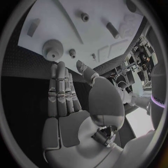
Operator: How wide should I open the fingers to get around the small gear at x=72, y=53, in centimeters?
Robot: 2.2 centimeters
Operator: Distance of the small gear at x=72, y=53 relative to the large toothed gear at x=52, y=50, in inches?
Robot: 2.4 inches
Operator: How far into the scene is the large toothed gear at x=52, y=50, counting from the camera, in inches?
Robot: 3.6 inches
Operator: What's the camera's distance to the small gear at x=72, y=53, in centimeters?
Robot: 13.4 centimeters
